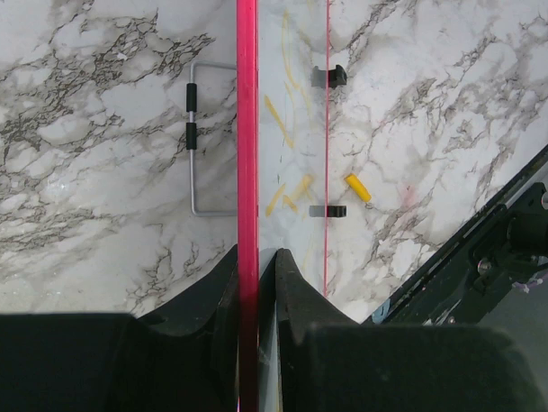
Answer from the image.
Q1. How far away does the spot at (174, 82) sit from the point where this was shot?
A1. Approx. 341 millimeters.

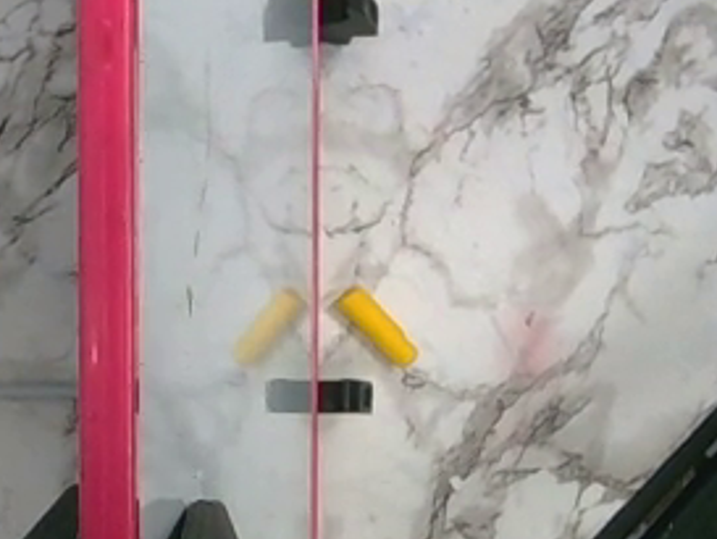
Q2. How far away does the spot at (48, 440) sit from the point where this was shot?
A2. Approx. 356 millimeters.

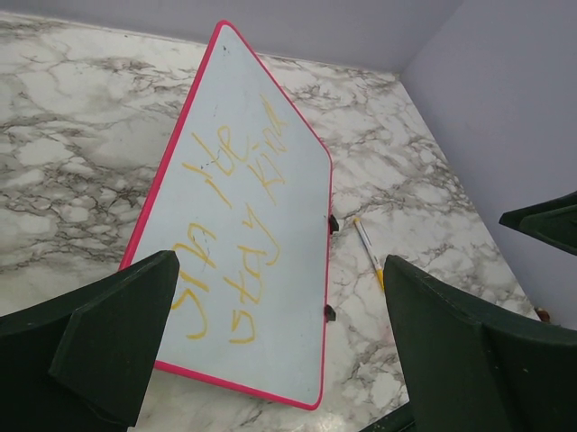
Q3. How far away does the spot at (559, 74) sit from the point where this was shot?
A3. Approx. 698 millimeters.

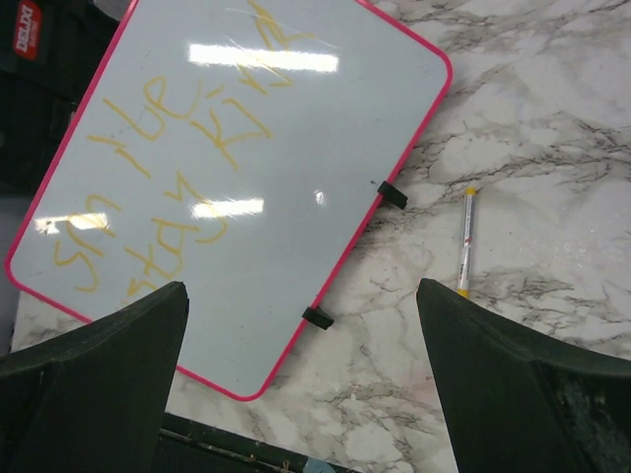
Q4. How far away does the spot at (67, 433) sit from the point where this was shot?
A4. Approx. 77 millimeters.

